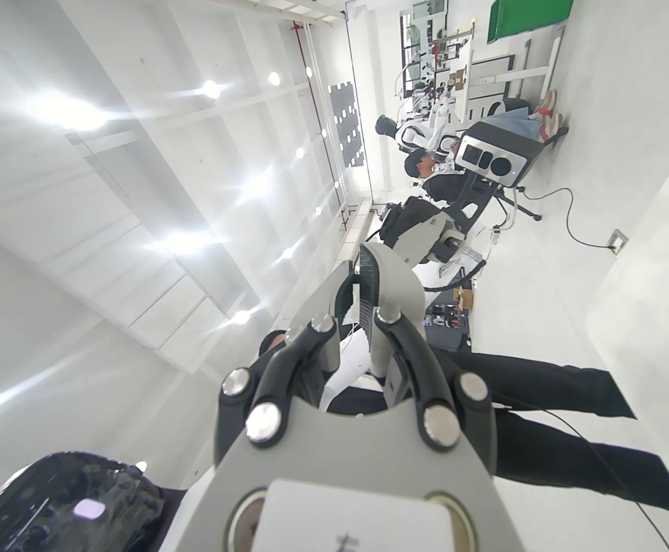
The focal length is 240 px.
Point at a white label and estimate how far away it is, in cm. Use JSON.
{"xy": [303, 516], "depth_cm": 4.4}
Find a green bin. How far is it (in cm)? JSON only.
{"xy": [509, 16], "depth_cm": 163.5}
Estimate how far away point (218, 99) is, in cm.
317.8
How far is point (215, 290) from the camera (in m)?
3.310
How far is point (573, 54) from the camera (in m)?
1.557
